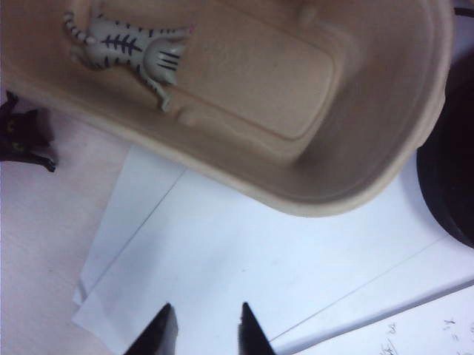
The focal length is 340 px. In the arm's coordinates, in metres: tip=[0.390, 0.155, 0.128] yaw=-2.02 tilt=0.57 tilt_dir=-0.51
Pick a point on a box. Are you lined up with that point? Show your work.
Box: at (355, 200)
Going straight down, the gripper lands at: (220, 247)
Gap right in the image: about 0.055 m
Gap up in the image: about 0.030 m
Image right, in the arm's axes = (cos(yaw), sin(yaw)) = (cos(-2.02), sin(-2.02)) = (-0.434, -0.901)
Image up, in the arm's axes = (-sin(yaw), cos(yaw)) = (0.901, -0.434)
Move = gap right * image right + gap up * image up = 0.055 * (-0.434, -0.901) + 0.030 * (0.901, -0.434) = (0.003, -0.063) m
Target = tip + move = (0.390, 0.155) + (0.003, -0.063) = (0.393, 0.092) m
Length of the move = sqrt(0.003^2 + (-0.063)^2) = 0.063 m
Lined up (within 0.02 m)? 0.063 >= 0.02, so no
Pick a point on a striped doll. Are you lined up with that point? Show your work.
Striped doll: at (129, 44)
Going straight down, the gripper lands at: (220, 247)
Gap right in the image: about -0.044 m
Gap up in the image: about 0.101 m
Image right, in the arm's axes = (cos(yaw), sin(yaw)) = (cos(-2.02), sin(-2.02)) = (-0.434, -0.901)
Image up, in the arm's axes = (-sin(yaw), cos(yaw)) = (0.901, -0.434)
Move = gap right * image right + gap up * image up = -0.044 * (-0.434, -0.901) + 0.101 * (0.901, -0.434) = (0.110, -0.004) m
Target = tip + move = (0.390, 0.155) + (0.110, -0.004) = (0.500, 0.151) m
Length of the move = sqrt(0.110^2 + (-0.004)^2) = 0.110 m
Lined up (within 0.02 m)? 0.110 >= 0.02, so no
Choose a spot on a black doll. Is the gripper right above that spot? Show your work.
Black doll: at (18, 132)
Going straight down, the gripper lands at: (220, 247)
Gap right in the image: about -0.103 m
Gap up in the image: about 0.059 m
Image right, in the arm's axes = (cos(yaw), sin(yaw)) = (cos(-2.02), sin(-2.02)) = (-0.434, -0.901)
Image up, in the arm's axes = (-sin(yaw), cos(yaw)) = (0.901, -0.434)
Move = gap right * image right + gap up * image up = -0.103 * (-0.434, -0.901) + 0.059 * (0.901, -0.434) = (0.098, 0.067) m
Target = tip + move = (0.390, 0.155) + (0.098, 0.067) = (0.488, 0.222) m
Length of the move = sqrt(0.098^2 + 0.067^2) = 0.119 m
Lined up (within 0.02 m)? 0.119 >= 0.02, so no
